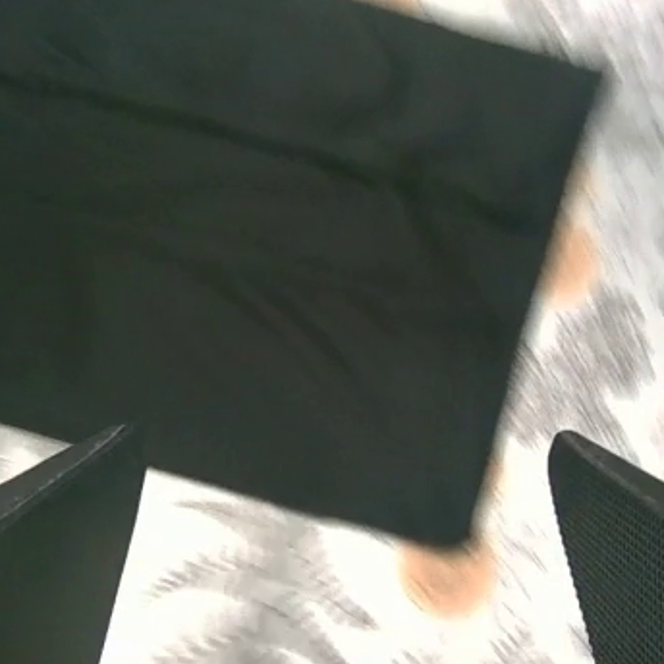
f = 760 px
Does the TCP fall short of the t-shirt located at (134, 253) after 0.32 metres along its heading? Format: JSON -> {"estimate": false}
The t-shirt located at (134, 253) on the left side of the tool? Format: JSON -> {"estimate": true}
